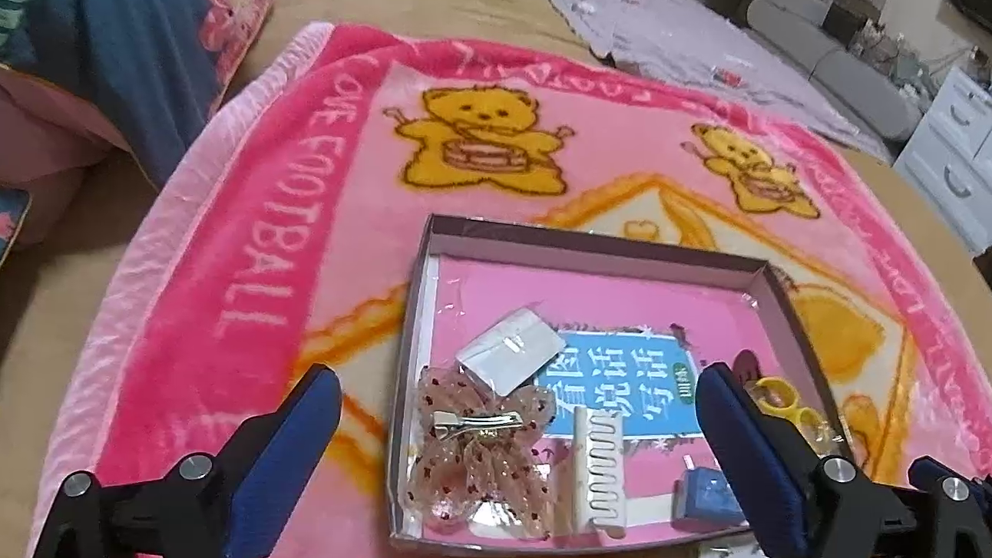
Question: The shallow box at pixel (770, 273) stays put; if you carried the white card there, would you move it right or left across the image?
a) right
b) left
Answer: a)

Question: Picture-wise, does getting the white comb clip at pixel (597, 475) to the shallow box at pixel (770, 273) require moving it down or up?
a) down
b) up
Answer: b)

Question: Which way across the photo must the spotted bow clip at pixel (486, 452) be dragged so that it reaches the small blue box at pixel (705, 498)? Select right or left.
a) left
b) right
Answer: b)

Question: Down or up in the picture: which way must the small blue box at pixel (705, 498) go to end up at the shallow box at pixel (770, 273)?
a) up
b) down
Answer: a)

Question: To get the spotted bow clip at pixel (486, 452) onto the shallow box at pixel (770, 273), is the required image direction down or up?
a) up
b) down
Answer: a)

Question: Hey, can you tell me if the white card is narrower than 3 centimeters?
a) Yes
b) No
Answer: b)

